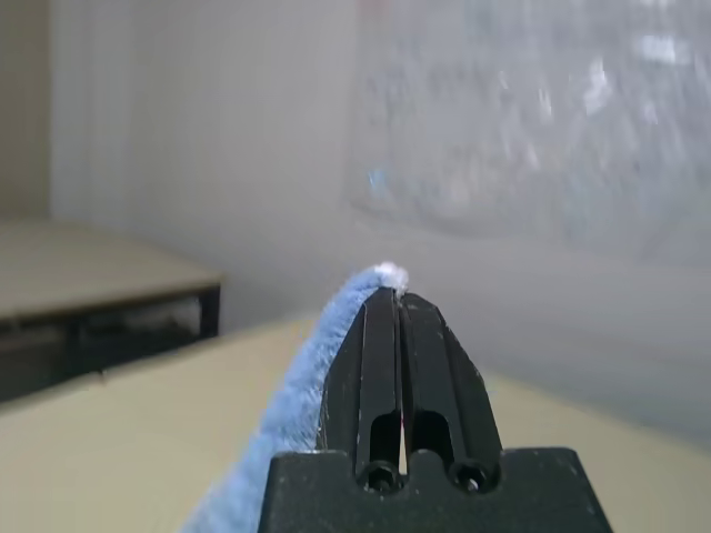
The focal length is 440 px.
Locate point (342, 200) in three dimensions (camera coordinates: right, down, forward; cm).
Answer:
(-2.1, -19.9, 133.0)

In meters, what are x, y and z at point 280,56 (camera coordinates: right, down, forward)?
(-0.219, -0.668, 1.390)

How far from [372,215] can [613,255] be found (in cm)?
61.6

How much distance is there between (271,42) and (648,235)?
119.7cm

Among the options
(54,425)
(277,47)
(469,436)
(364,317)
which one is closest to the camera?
(469,436)

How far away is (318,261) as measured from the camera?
55.71 inches

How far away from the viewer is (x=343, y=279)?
136.9 centimetres

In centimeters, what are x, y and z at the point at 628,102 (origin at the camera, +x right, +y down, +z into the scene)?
(57.8, -34.0, 90.6)

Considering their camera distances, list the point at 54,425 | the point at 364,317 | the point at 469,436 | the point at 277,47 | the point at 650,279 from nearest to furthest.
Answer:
the point at 469,436, the point at 364,317, the point at 54,425, the point at 650,279, the point at 277,47

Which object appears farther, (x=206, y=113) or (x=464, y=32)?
(x=206, y=113)

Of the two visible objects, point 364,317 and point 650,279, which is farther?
point 650,279

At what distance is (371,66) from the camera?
122.0 cm

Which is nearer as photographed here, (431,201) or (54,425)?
(54,425)

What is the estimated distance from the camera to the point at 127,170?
194.2cm

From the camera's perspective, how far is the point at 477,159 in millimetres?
1092

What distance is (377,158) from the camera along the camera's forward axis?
4.083ft

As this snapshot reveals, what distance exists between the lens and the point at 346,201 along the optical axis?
4.340ft

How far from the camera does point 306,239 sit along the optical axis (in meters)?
1.432

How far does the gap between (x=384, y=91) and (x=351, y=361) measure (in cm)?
122.3

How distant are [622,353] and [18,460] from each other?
3.627 feet

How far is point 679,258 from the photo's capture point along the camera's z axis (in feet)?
2.918

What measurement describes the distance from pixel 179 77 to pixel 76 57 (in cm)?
53.6

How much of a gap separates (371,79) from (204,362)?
867 millimetres
